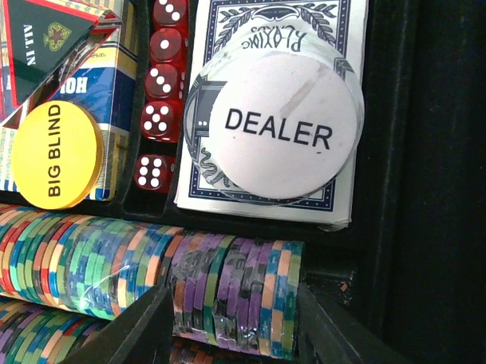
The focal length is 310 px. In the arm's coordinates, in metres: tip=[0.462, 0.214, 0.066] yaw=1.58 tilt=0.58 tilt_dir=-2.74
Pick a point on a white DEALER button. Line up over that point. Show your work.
White DEALER button: at (286, 119)
Going straight down, the gripper lands at: (235, 302)
Error right in the image ≈ 0.017 m
Error up in the image ≈ 0.058 m
Image right, in the arm's axes = (cos(yaw), sin(yaw)) = (cos(1.58), sin(1.58)) = (-0.009, 1.000)
Image up, in the arm's axes = (-sin(yaw), cos(yaw)) = (-1.000, -0.009)
Move = error right × image right + error up × image up = 0.017 × (-0.009, 1.000) + 0.058 × (-1.000, -0.009) = (-0.058, 0.016) m
Goal = tip + move = (0.462, 0.214) + (-0.058, 0.016) = (0.404, 0.230) m
Distance to move = √((-0.058)² + 0.016²) = 0.060 m
Already lined up (within 0.02 m)? 0.060 ≥ 0.02, so no
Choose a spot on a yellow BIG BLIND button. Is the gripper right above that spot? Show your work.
Yellow BIG BLIND button: at (57, 147)
Going straight down, the gripper lands at: (235, 302)
Error right in the image ≈ -0.080 m
Error up in the image ≈ 0.057 m
Image right, in the arm's axes = (cos(yaw), sin(yaw)) = (cos(1.58), sin(1.58)) = (-0.009, 1.000)
Image up, in the arm's axes = (-sin(yaw), cos(yaw)) = (-1.000, -0.009)
Move = error right × image right + error up × image up = -0.080 × (-0.009, 1.000) + 0.057 × (-1.000, -0.009) = (-0.056, -0.081) m
Goal = tip + move = (0.462, 0.214) + (-0.056, -0.081) = (0.406, 0.133) m
Distance to move = √((-0.056)² + (-0.081)²) = 0.098 m
Lined up (within 0.02 m)? 0.098 ≥ 0.02, so no
